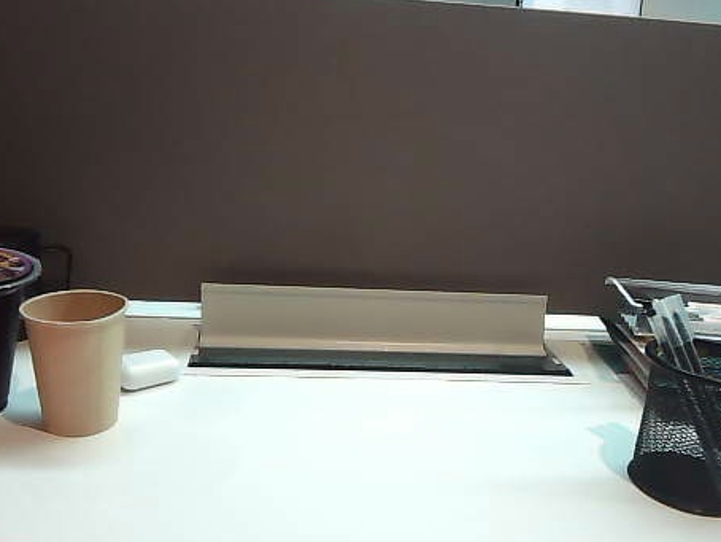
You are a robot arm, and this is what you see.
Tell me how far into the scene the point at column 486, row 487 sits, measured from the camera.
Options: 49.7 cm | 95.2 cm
49.7 cm
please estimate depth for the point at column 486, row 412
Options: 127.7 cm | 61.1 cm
61.1 cm
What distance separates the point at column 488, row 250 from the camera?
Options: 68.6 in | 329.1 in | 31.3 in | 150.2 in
31.3 in
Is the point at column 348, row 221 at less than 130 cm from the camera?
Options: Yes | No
Yes
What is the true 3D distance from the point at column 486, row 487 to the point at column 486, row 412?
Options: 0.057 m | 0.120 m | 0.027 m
0.120 m
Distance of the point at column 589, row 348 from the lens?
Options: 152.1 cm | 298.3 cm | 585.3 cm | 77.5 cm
77.5 cm
